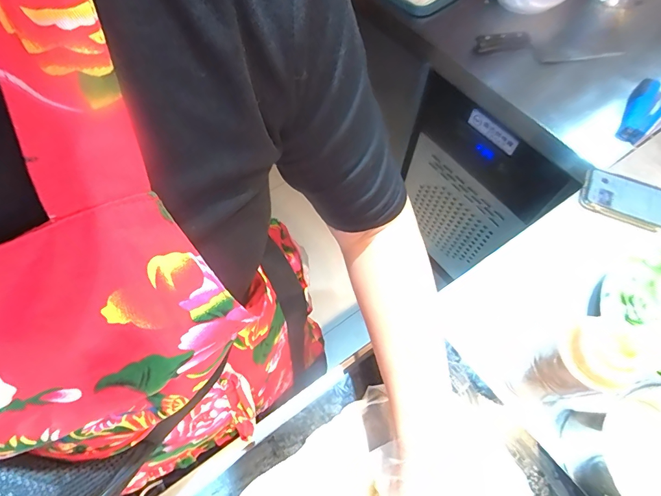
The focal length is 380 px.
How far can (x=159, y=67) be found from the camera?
157 millimetres

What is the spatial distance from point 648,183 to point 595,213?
102 mm

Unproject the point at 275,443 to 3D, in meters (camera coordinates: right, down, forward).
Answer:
(-0.062, 0.215, 0.421)

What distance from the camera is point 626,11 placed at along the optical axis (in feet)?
2.799

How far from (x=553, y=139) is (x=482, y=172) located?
19.8cm

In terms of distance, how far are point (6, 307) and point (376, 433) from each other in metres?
0.377

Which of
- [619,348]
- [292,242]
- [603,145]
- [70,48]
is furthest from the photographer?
[603,145]

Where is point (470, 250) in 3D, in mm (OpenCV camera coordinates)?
(357, 6, 1008)

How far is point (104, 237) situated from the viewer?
0.546 feet

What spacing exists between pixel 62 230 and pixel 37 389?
0.089 meters

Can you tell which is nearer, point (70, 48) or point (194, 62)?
point (70, 48)

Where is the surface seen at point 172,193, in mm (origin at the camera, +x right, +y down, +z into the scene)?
(-76, -26, 180)

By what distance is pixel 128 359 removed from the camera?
0.657ft

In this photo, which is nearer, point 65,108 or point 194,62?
point 65,108

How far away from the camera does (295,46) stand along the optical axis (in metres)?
0.181

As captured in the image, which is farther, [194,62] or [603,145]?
[603,145]

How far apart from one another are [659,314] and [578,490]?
216 millimetres

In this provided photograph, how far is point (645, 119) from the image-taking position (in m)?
0.632

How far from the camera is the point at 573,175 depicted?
66.1 cm

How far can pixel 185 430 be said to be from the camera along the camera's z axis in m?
0.353

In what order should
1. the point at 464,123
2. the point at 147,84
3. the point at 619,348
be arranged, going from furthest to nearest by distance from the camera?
the point at 464,123 → the point at 619,348 → the point at 147,84

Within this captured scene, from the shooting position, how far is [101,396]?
206mm

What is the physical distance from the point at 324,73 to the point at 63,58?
4.77 inches
